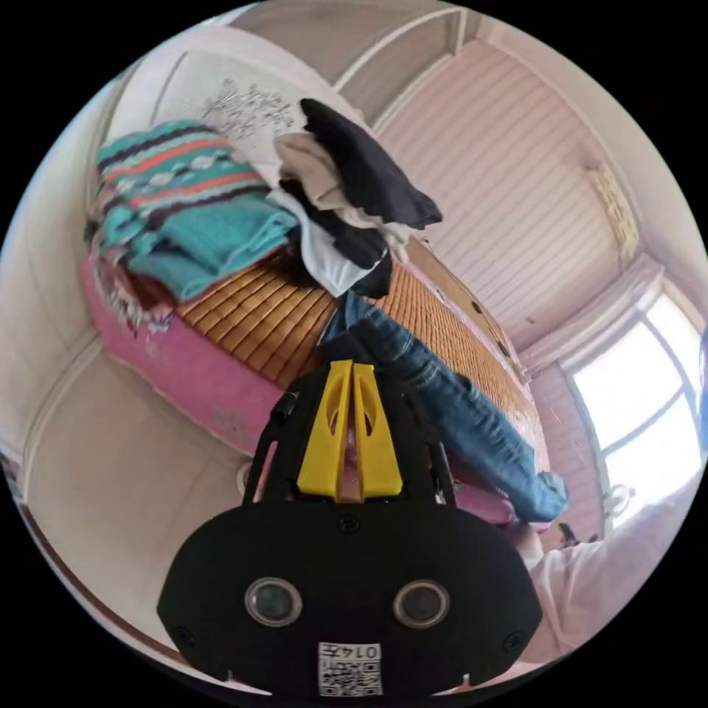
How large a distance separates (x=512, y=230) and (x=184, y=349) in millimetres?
2639

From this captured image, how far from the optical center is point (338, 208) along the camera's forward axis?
29.8cm

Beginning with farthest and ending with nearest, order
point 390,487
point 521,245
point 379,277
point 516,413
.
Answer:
point 521,245, point 516,413, point 379,277, point 390,487

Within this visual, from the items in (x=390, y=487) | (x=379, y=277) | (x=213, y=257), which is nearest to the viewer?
(x=390, y=487)

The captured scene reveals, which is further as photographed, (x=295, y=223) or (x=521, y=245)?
(x=521, y=245)

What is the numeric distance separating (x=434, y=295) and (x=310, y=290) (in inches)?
31.59

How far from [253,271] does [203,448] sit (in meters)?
0.62

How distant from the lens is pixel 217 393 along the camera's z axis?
282mm

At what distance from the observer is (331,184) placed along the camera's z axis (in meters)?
0.27

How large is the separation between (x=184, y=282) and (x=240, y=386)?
0.17 metres

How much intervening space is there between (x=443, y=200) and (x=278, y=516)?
2.39m

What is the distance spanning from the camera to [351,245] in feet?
1.13

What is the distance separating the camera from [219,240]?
0.19m

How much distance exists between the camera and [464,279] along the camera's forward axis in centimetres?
201.5

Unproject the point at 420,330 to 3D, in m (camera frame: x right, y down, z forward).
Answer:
(0.219, -0.108, 0.679)

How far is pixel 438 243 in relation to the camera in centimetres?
185.3

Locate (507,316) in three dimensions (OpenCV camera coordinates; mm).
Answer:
(1864, -568, 2139)

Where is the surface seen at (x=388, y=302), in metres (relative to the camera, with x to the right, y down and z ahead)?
(0.103, -0.189, 0.643)

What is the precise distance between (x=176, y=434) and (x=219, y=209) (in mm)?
727

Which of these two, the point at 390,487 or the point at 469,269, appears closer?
the point at 390,487

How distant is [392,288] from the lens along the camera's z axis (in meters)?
0.73

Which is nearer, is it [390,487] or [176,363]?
[390,487]

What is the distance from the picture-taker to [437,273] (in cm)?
143.5
